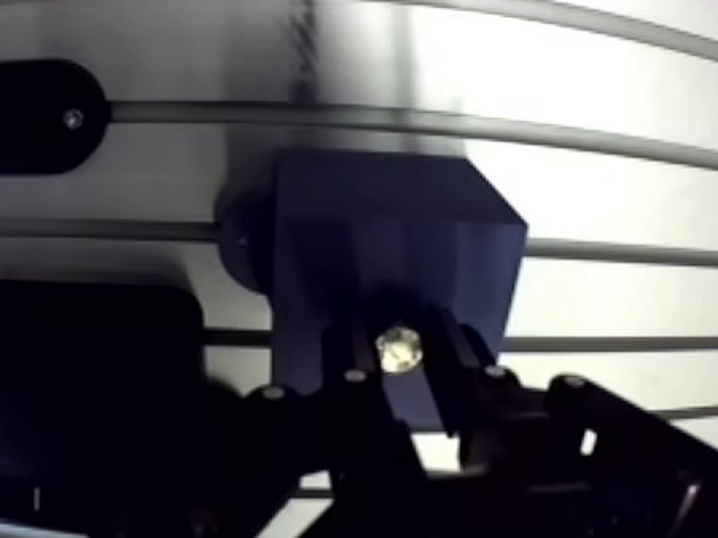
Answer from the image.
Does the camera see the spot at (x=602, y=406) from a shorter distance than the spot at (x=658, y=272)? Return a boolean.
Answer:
true
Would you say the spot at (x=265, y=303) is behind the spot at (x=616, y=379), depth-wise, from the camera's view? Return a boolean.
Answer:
false
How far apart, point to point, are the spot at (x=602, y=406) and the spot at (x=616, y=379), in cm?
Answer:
approximately 19.2 centimeters
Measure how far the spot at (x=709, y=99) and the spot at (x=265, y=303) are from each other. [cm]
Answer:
approximately 22.0 centimeters
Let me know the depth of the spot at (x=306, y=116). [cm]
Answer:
approximately 22.7 centimeters
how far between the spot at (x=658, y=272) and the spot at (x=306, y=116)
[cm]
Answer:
approximately 18.3 centimeters
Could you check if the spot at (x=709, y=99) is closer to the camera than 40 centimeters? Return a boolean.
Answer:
true
